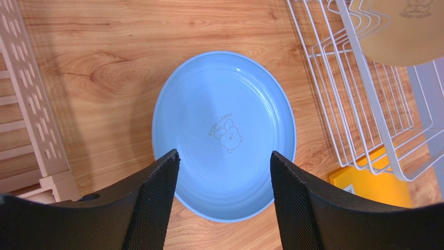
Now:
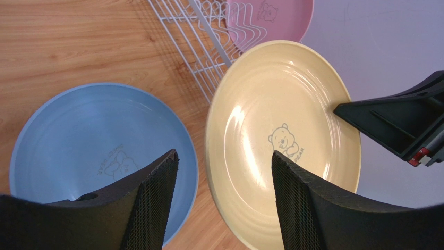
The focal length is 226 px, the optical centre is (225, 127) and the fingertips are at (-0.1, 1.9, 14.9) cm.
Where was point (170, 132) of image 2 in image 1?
[275, 112]
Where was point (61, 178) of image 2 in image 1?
[181, 132]
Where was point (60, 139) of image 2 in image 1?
[186, 97]
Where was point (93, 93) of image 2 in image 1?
[217, 61]
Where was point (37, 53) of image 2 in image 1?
[181, 18]
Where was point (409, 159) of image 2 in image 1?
out of view
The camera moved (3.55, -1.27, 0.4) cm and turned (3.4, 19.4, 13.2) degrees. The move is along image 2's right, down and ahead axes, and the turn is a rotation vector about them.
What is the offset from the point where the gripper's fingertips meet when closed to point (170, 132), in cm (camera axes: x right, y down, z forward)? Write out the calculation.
Match in image 1: (275, 112)
Lens distortion: small
Without the rotation = (275, 112) rotated by (-3.4, -19.4, -13.2) degrees = (195, 124)
Disparity in x = 195 − 170 = 25 px
Pixels from centre = 195 − 225 = -30 px
Depth = (focal length × move right − pixels from centre × move ahead) ÷ disparity = (226 × 3.55 − (-30) × 0.4) ÷ 25 = (802.3 − (-12)) ÷ 25 = 814.3 ÷ 25 = 32.6 cm
Right of the camera ≈ -7.8 cm
Down from the camera ≈ 0.8 cm
Offset = (right, down, depth) − fingertips = (-7.8, 0.8, 32.6) − (-0.1, 1.9, 14.9) = (-7.7, -1.1, 17.7) cm
Between the fingers? no
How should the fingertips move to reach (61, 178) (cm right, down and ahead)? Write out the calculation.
Match in image 1: (181, 132)
Lens distortion: small
Without the rotation = (181, 132) rotated by (-3.4, -19.4, -13.2) degrees = (97, 168)
Disparity in x = 97 − 61 = 36 px
Pixels from centre = 97 − 225 = -128 px
Depth = (focal length × move right − pixels from centre × move ahead) ÷ disparity = (226 × 3.55 − (-128) × 0.4) ÷ 36 = (802.3 − (-51.2)) ÷ 36 = 853.5 ÷ 36 = 23.7 cm
Right of the camera ≈ -17.4 cm
Down from the camera ≈ 5.4 cm
Offset = (right, down, depth) − fingertips = (-17.4, 5.4, 23.7) − (-0.1, 1.9, 14.9) = (-17.3, 3.5, 8.8) cm
Between the fingers? no
